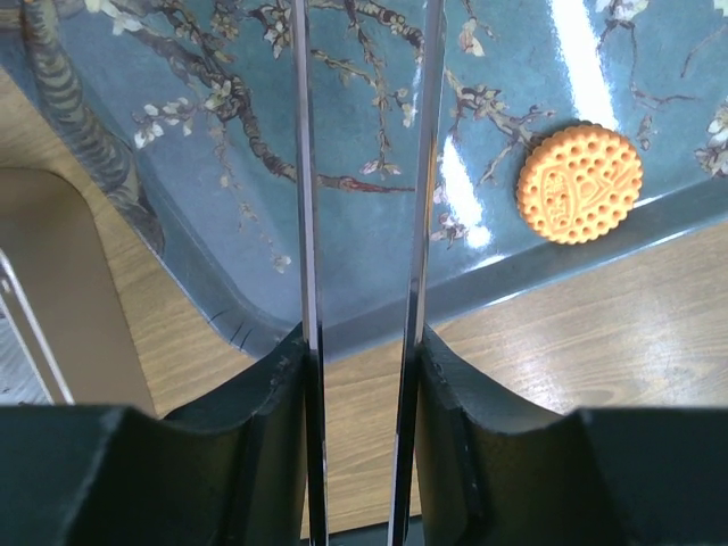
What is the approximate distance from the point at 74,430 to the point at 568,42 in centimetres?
18.7

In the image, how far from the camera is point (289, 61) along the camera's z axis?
0.563 feet

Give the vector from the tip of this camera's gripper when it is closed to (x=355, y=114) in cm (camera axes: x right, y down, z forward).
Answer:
(-0.3, -8.3, 3.0)

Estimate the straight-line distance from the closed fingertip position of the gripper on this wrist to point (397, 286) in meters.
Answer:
0.073

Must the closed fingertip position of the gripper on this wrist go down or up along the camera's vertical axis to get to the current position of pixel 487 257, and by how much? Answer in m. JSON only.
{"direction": "up", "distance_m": 0.026}

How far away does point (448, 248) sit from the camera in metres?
0.207

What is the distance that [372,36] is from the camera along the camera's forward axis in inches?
6.50

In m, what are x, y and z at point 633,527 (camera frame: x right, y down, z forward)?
(0.018, 0.017, 0.030)

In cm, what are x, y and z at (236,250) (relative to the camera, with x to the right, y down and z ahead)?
(-6.4, -1.2, 21.7)

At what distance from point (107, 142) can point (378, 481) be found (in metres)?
0.258

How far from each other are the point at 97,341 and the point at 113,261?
0.042 metres

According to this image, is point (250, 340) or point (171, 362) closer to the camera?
point (250, 340)

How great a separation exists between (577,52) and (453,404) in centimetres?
14.8

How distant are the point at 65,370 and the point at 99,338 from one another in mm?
26

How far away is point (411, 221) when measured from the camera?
0.202 metres

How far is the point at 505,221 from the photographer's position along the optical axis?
0.198m

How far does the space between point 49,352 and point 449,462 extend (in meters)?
0.195

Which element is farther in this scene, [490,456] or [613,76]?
[613,76]

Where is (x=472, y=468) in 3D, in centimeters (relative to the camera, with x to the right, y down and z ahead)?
(1.4, 2.6, 6.1)

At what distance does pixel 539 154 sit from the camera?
0.174 m

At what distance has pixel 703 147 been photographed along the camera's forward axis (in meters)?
0.177

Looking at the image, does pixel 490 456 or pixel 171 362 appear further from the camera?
pixel 171 362

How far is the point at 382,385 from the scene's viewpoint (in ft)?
0.850

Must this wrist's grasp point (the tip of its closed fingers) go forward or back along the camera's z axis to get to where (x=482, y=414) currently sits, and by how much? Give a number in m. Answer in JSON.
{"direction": "back", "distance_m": 0.075}

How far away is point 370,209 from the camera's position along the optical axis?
0.200 m

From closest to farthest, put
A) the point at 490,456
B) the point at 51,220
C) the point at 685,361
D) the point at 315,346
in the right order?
the point at 490,456 < the point at 315,346 < the point at 51,220 < the point at 685,361

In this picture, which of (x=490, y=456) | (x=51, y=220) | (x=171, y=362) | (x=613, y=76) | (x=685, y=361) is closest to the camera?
(x=490, y=456)
